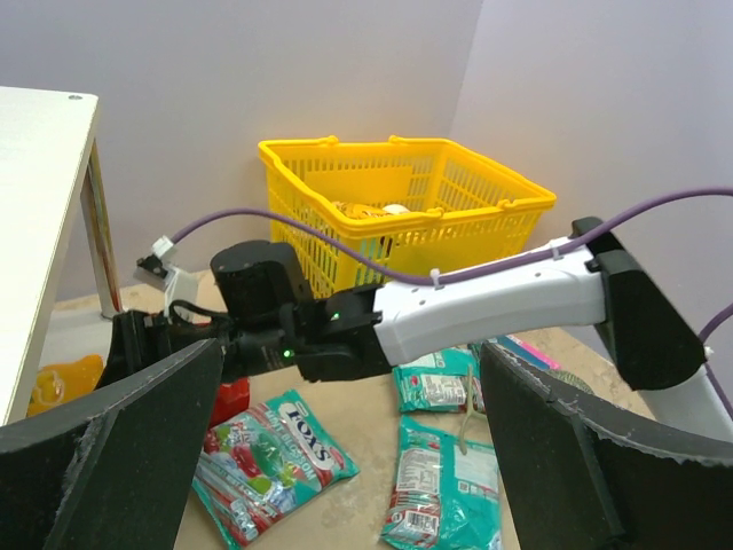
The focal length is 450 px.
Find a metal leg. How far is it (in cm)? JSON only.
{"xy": [93, 191], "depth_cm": 49.5}
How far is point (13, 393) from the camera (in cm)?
15.9
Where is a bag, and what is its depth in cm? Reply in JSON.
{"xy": [266, 461], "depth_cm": 48.9}
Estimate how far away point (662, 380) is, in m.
0.34
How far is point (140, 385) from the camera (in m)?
0.10
